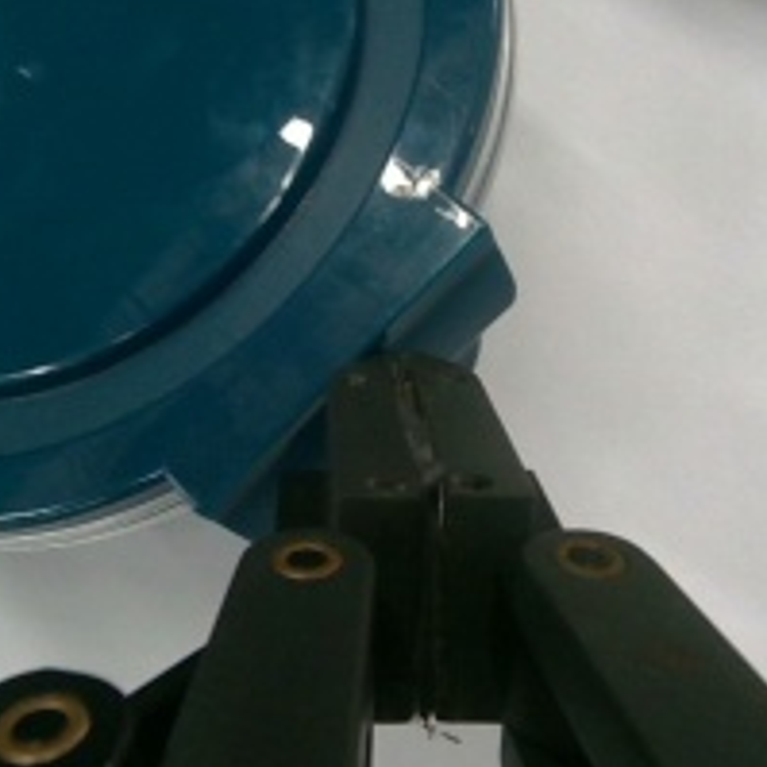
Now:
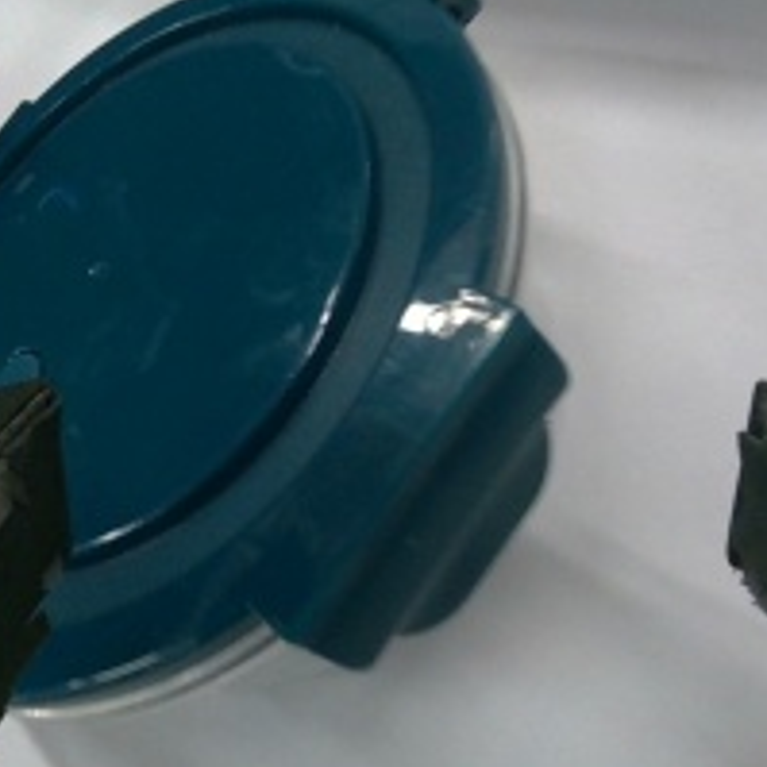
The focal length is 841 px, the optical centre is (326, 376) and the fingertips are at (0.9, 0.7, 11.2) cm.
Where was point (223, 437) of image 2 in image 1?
[158, 293]
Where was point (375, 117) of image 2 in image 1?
out of view
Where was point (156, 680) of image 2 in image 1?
[61, 525]
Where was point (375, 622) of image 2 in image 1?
[283, 502]
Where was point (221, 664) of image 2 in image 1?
[129, 519]
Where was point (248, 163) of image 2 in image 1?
out of view
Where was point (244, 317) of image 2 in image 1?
[197, 162]
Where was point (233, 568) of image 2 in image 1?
[154, 430]
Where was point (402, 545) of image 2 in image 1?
[328, 437]
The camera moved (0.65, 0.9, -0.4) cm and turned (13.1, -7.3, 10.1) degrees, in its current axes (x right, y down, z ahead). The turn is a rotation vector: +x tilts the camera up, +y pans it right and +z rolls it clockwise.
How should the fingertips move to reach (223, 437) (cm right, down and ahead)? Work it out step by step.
In image 1: (158, 293)
Lens distortion: small
Corrected for the turn = (158, 293) rotated by (-13.1, 7.3, -10.1) degrees = (272, 506)
Disparity in y = 506 - 437 = 69 px
Pixels from centre = 506 - 376 = 130 px
Depth = (focal length · move down - pixels from centre · move ahead) / disparity = (841 · 0.9 - 130 · (-0.4)) / 69 = (756.9 - (-52)) / 69 = 808.9 / 69 = 11.7 cm
Right of the camera = (x - centre x) · depth / focal length = (223 - 326) · 11.7 / 841 = -1.4 cm
Down from the camera = (y - centre y) · depth / focal length = (437 - 376) · 11.7 / 841 = 0.8 cm
Offset = (right, down, depth) - fingertips = (-1.4, 0.8, 11.7) - (0.9, 0.7, 11.2) = (-2.3, 0.1, 0.5) cm
If I closed now, would that point be between the fingertips? maybe
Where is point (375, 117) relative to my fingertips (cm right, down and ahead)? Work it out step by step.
In image 1: out of view, so can't triangulate
Depth ≈ 13.4 cm
Right of the camera = (x - centre x) · depth / focal length = (375 - 326) · 13.4 / 841 = 0.8 cm
Down from the camera = (y - centre y) · depth / focal length = (117 - 376) · 13.4 / 841 = -4.1 cm
Offset = (right, down, depth) - fingertips = (0.8, -4.1, 13.4) - (0.9, 0.7, 11.2) = (-0.1, -4.8, 2.2) cm
If I closed now, would that point be between the fingertips? no
